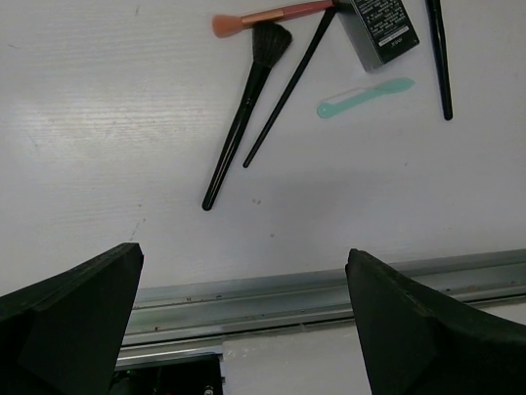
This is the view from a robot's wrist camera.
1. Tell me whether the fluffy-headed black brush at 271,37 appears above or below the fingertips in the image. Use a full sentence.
The fluffy-headed black brush at 271,37 appears above the fingertips in the image.
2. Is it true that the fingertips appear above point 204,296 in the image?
Yes.
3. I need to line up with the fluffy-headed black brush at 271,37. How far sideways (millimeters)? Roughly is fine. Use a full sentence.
The lateral move that lines the hand up with the fluffy-headed black brush at 271,37 is 17 mm right.
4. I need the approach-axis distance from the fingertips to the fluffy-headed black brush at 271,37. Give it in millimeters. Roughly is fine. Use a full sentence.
The forward distance from the fingertips along the gripper's pointing direction to the fluffy-headed black brush at 271,37 is 272 mm.
